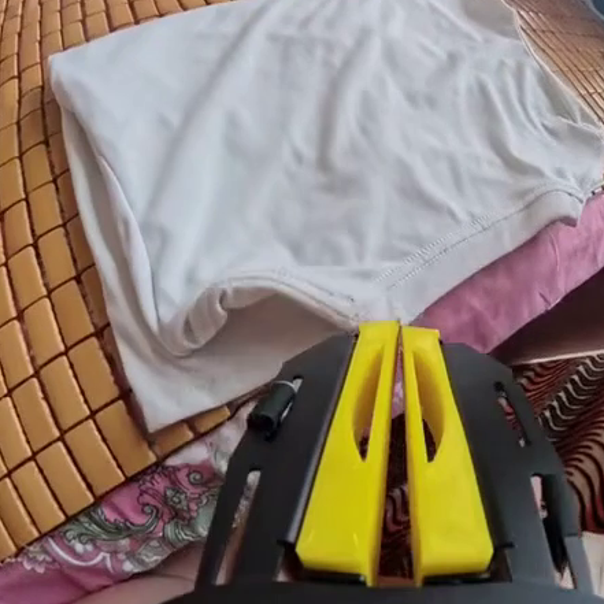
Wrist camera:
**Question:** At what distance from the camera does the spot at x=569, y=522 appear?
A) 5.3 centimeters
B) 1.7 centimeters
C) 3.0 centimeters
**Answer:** A

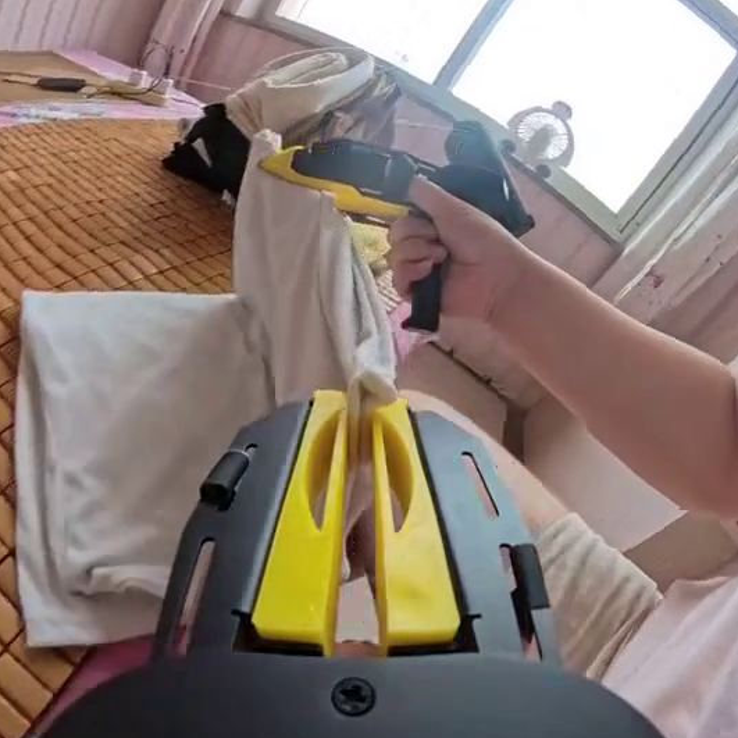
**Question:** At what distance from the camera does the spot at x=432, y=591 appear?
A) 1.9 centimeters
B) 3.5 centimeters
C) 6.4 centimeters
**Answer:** C

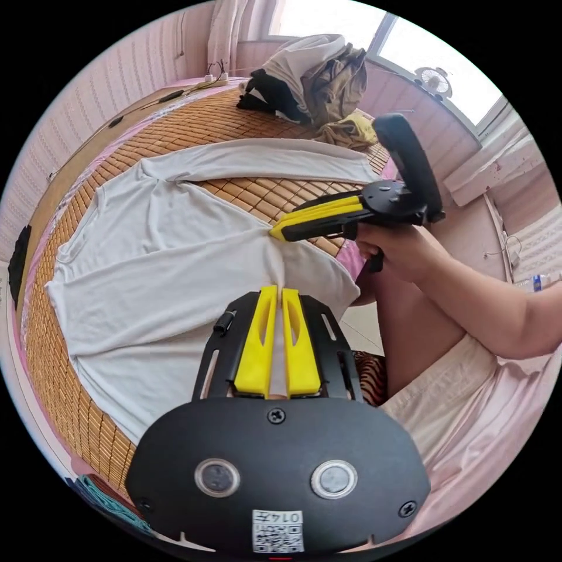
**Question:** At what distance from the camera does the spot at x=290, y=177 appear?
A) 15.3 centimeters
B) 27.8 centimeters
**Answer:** B

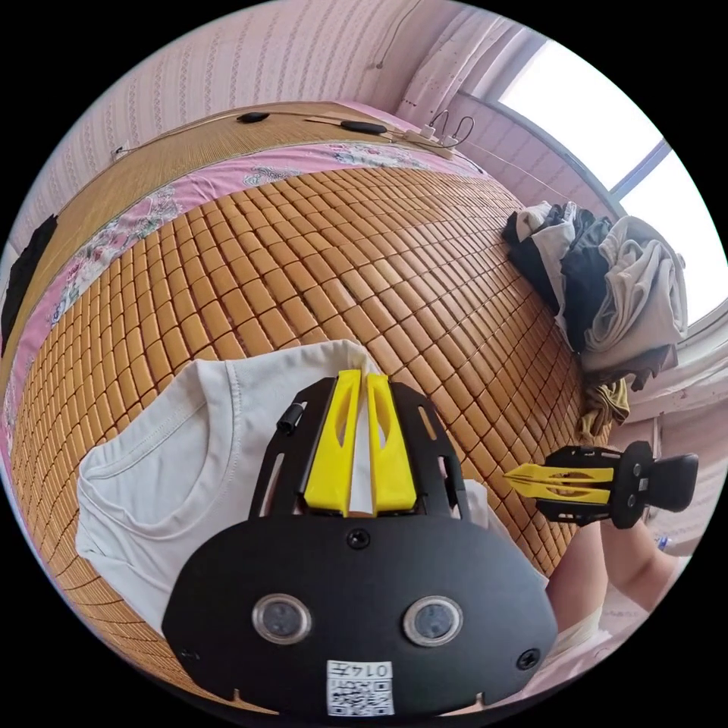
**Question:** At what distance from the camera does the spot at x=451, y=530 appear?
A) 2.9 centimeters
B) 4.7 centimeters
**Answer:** B

